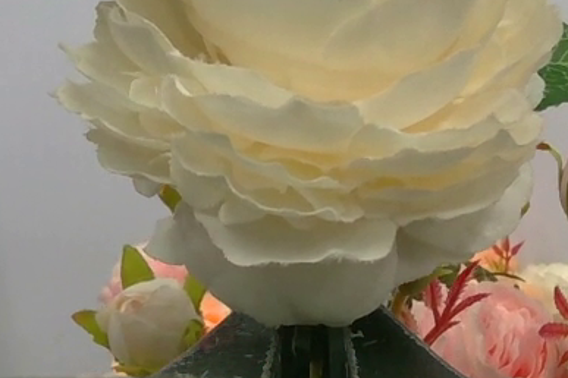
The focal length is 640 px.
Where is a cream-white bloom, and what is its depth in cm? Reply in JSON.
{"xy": [147, 318], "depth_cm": 16.2}
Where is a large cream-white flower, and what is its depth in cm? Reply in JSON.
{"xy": [311, 88], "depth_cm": 8.4}
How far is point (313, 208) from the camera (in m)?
0.08
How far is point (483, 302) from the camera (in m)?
0.19
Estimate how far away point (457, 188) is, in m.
0.09
